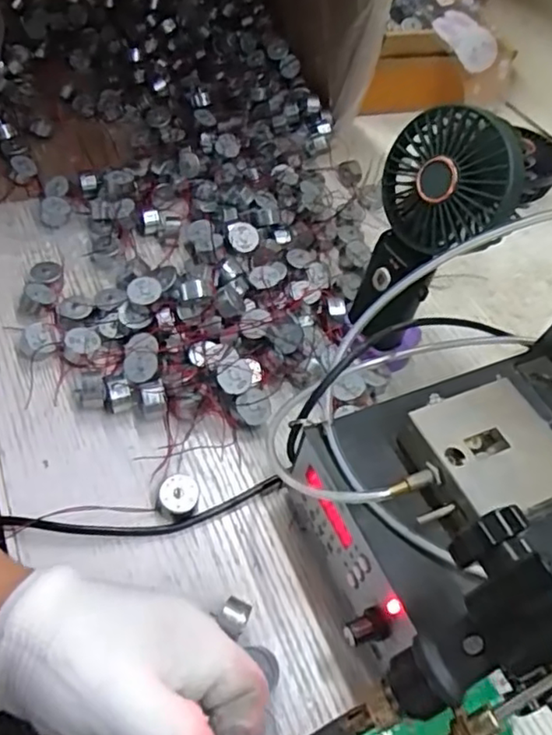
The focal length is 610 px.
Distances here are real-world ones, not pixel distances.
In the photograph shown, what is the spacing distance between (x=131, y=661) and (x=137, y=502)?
0.124m

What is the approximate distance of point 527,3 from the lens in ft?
2.183

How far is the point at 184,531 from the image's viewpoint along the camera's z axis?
36.0 cm

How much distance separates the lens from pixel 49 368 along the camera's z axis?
0.409 metres

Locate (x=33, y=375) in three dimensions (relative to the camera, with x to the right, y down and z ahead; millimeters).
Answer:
(-163, 4, 404)

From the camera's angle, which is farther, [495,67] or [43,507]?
[495,67]

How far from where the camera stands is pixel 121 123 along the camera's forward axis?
1.825ft

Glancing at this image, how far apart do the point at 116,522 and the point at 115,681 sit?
0.124m

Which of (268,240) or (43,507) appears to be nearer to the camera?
(43,507)

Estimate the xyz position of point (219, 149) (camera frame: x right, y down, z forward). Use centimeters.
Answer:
(-5.2, -20.3, 53.9)

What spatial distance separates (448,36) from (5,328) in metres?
0.509

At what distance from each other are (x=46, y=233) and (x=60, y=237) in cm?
1.2

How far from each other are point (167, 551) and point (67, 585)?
3.62 inches

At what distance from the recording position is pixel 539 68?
2.196 feet

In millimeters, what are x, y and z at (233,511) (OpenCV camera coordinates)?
(-26, 83, 372)

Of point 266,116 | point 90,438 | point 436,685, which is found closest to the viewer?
point 436,685

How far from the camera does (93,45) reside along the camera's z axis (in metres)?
0.591

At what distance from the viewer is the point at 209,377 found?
39.2 cm

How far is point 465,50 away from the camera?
60.2cm

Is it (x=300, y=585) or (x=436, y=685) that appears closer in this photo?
(x=436, y=685)

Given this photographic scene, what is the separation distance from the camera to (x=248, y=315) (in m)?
0.430

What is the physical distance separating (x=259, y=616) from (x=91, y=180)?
1.163 ft

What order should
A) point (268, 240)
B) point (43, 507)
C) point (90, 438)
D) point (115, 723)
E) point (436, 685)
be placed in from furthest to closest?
point (268, 240), point (90, 438), point (43, 507), point (115, 723), point (436, 685)
